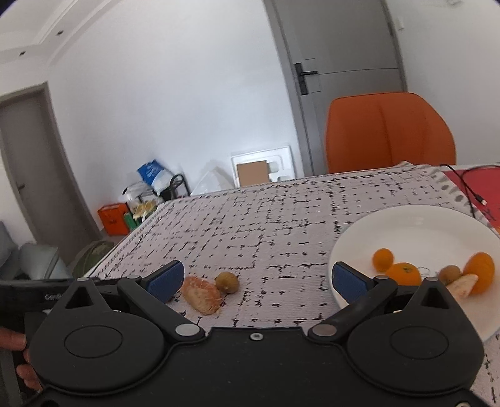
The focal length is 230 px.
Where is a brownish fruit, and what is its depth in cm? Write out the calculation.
Pixel: (226, 281)
Endpoints: (227, 271), (227, 293)
Apparent size = 293 − 271 = 22 px
True size ≈ 2.5 cm
Depth = focal length × true size ÷ apparent size = 230 × 2.5 ÷ 22 = 26.1 cm
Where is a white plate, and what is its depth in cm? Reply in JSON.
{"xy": [433, 238], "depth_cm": 22.0}
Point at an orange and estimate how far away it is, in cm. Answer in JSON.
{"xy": [405, 273], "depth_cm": 17.0}
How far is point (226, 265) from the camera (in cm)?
30.4
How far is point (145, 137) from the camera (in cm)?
187.2
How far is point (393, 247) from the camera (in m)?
0.24
